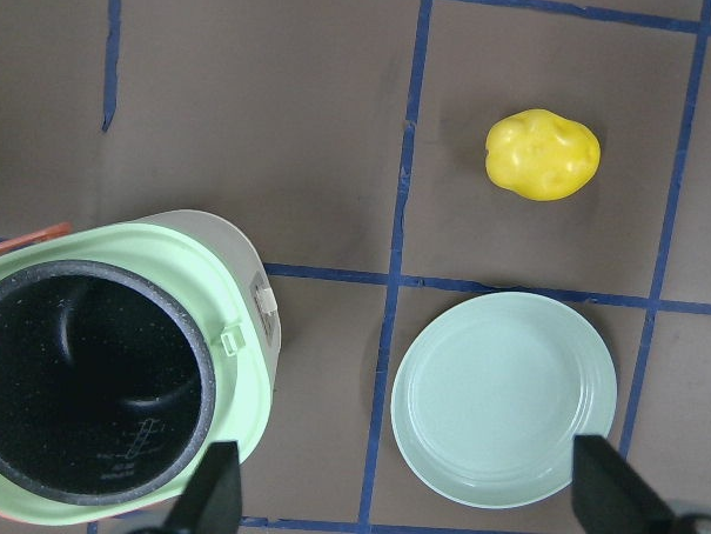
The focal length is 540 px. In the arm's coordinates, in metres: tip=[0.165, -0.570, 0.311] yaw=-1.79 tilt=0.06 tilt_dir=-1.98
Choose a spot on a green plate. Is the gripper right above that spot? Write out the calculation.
Green plate: pixel (507, 375)
Going straight down, the gripper lands at: (357, 281)
Gap right in the image ≈ 0.134 m
Gap up in the image ≈ -0.089 m
Image right, in the arm's axes = (cos(yaw), sin(yaw)) = (cos(-1.79), sin(-1.79)) = (-0.217, -0.976)
Image up, in the arm's axes = (-sin(yaw), cos(yaw)) = (0.976, -0.217)
Move = gap right · image right + gap up · image up = 0.134 · (-0.217, -0.976) + (-0.089) · (0.976, -0.217) = (-0.116, -0.111) m
Goal = tip + move = (0.165, -0.570) + (-0.116, -0.111) = (0.049, -0.681) m
Length of the move = √((-0.116)² + (-0.111)²) = 0.161 m
Lined up (within 0.02 m)? 0.161 ≥ 0.02, so no
